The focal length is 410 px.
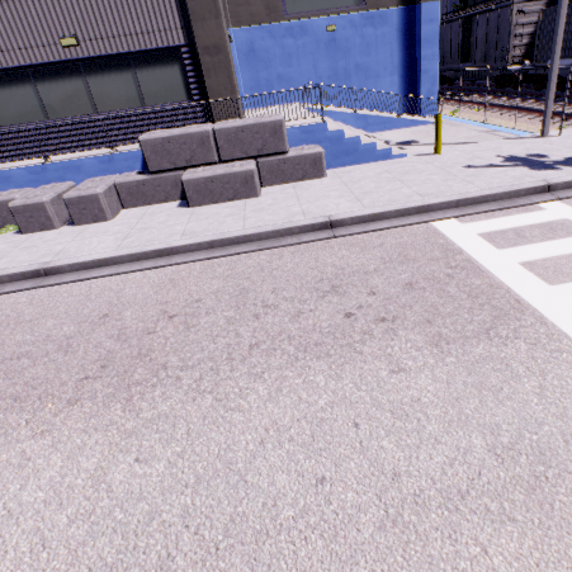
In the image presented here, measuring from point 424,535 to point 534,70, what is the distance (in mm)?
26892

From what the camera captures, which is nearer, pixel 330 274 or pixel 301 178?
pixel 330 274

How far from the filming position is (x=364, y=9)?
64.2ft

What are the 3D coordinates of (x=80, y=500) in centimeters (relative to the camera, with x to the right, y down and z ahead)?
(-185, 195, 382)

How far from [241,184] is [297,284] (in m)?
5.14

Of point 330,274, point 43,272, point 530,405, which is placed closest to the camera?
point 530,405

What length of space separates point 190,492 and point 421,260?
5128 mm

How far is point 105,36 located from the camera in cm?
1256

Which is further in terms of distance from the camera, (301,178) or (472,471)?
(301,178)

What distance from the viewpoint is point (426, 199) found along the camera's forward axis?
8865mm

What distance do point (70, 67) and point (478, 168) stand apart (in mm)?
12368

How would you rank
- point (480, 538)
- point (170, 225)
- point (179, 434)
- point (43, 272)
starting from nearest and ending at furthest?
point (480, 538), point (179, 434), point (43, 272), point (170, 225)

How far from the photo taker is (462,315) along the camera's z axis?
5.31m

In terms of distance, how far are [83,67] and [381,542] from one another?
14815 mm

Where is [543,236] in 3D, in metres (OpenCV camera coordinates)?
(4.68, -0.90, 7.00)

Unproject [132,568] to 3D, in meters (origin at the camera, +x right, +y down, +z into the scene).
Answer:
(-1.16, 2.17, 3.17)

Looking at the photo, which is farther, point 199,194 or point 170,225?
point 199,194

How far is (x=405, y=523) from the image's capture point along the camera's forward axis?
3049mm

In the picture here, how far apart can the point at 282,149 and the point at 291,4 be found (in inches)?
480

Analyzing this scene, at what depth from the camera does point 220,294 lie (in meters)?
7.00

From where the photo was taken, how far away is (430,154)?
12.9 m

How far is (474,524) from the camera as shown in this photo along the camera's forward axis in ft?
9.62

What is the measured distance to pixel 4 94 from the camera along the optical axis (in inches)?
520
